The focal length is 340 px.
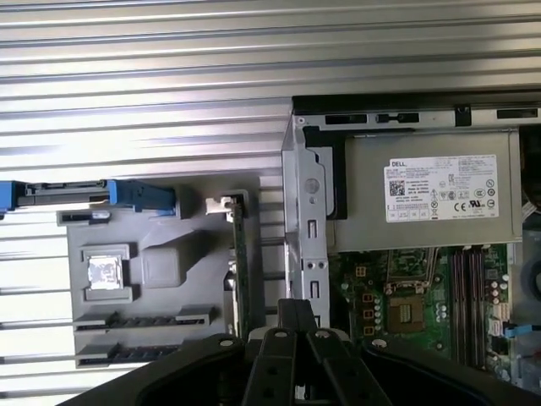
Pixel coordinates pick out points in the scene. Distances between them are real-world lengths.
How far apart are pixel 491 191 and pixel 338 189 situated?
108 mm

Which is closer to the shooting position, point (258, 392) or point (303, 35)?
point (258, 392)

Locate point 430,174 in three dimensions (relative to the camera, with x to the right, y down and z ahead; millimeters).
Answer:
(107, -21, 222)

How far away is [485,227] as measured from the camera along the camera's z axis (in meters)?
0.22

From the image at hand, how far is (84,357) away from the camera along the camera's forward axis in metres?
0.35

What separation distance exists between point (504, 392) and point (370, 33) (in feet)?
1.25

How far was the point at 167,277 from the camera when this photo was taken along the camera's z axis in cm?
23.4

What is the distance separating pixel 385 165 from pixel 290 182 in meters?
0.16

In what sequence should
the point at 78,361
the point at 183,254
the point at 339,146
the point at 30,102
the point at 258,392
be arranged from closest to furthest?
the point at 258,392 → the point at 339,146 → the point at 183,254 → the point at 78,361 → the point at 30,102

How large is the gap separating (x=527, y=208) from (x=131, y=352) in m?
0.45

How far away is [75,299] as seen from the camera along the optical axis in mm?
368

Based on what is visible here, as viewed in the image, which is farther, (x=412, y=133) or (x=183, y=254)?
(x=183, y=254)

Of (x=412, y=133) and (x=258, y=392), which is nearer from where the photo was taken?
(x=258, y=392)

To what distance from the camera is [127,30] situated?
37.2 centimetres

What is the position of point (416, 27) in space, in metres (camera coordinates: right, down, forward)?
(0.163, -0.201, 0.371)

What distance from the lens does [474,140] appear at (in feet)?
0.73

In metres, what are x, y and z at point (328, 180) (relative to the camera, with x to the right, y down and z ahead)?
(0.036, -0.016, 0.208)

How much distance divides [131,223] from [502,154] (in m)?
0.35

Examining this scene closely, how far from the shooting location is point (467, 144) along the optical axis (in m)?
0.22

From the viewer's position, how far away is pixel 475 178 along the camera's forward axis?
0.731ft

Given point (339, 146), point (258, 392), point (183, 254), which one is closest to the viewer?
point (258, 392)

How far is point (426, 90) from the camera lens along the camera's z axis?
1.223ft

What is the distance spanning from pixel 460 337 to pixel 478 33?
13.39 inches
